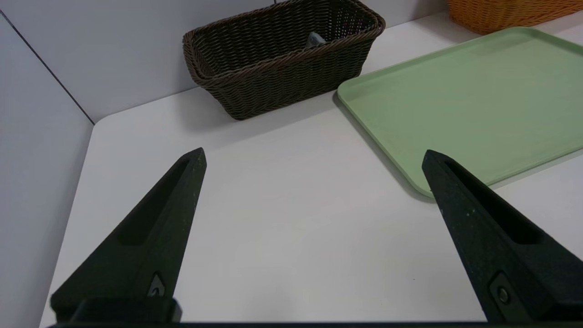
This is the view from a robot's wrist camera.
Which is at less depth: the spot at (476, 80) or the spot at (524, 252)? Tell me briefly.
The spot at (524, 252), by the look of it.
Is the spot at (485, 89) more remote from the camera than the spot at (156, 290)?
yep
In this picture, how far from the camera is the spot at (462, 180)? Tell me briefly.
Approximately 0.099 m.
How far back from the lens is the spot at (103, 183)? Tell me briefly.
0.439 m or so.
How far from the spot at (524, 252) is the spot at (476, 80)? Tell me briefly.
Approximately 0.468 m.
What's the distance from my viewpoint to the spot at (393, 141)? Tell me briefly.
0.390 m from the camera.
